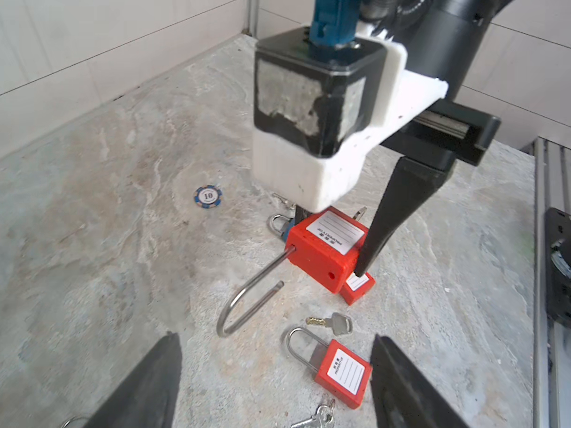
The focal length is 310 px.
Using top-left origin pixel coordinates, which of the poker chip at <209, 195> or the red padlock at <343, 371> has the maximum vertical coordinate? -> The red padlock.
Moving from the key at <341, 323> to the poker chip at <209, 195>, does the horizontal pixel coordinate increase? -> No.
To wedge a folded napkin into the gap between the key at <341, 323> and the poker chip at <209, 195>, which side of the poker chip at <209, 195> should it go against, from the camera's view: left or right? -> Right.
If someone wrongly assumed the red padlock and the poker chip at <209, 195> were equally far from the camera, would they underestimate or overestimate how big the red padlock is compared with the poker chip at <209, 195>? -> Overestimate.
